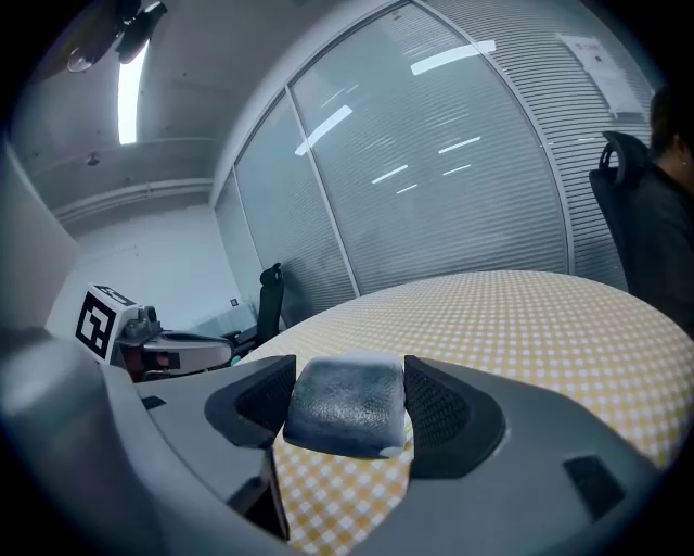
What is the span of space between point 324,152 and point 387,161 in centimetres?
40.6

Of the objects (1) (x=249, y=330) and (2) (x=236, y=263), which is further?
(2) (x=236, y=263)

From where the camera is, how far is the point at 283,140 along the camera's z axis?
953 millimetres

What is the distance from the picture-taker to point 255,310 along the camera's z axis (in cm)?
208.2

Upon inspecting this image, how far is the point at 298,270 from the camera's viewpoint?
1.25 m

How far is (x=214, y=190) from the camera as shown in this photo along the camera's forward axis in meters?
1.88

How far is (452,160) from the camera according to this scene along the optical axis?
0.52 m

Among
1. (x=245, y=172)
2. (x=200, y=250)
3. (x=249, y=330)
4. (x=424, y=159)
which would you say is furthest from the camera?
(x=200, y=250)

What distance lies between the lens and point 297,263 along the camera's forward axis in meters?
1.24

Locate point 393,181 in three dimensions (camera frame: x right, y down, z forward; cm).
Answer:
(20.9, -44.6, 69.0)

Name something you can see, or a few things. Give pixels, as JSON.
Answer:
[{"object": "small grey block", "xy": [345, 406]}]

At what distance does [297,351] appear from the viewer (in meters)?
0.42

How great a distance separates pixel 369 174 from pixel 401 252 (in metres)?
0.42

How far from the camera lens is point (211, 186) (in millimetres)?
1917

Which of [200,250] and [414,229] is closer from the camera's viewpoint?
[414,229]

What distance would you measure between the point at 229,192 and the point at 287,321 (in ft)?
5.63

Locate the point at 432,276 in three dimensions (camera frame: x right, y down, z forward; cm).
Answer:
(39.4, -0.5, 72.2)

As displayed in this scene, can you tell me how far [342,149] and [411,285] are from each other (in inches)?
31.37
